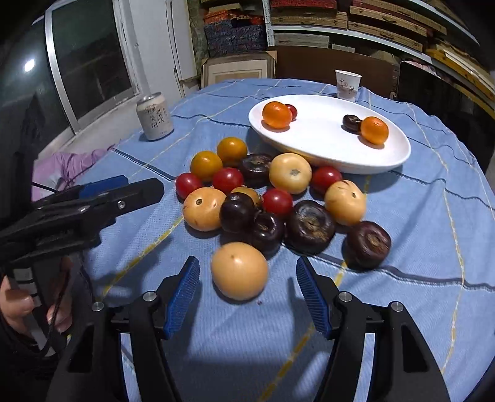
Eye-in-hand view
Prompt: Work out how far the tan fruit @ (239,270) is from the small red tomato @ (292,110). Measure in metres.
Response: 0.273 m

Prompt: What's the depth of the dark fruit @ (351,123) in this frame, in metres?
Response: 0.255 m

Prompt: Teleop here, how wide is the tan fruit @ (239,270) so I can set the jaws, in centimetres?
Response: 3.8 cm

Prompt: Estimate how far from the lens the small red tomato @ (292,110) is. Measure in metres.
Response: 0.279 m

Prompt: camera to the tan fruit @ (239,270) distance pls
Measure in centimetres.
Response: 11.4 cm

